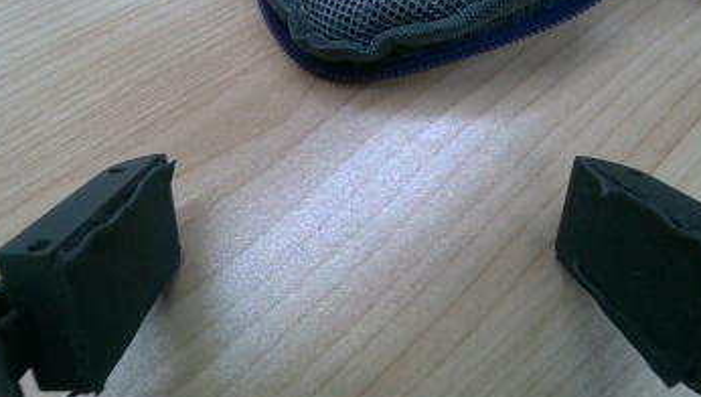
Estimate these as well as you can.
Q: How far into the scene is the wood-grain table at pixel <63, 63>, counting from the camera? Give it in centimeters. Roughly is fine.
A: The depth is 12 cm.
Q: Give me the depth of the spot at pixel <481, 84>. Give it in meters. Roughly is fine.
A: Roughly 0.12 m from the viewpoint.
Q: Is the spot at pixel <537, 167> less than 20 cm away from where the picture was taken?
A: Yes.
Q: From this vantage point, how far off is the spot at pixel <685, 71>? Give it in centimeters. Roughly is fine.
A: Its depth is about 12 cm.
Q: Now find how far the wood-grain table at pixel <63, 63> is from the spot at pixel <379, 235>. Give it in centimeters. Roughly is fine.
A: That's roughly 10 cm.
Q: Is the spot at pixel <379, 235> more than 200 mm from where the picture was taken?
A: No.
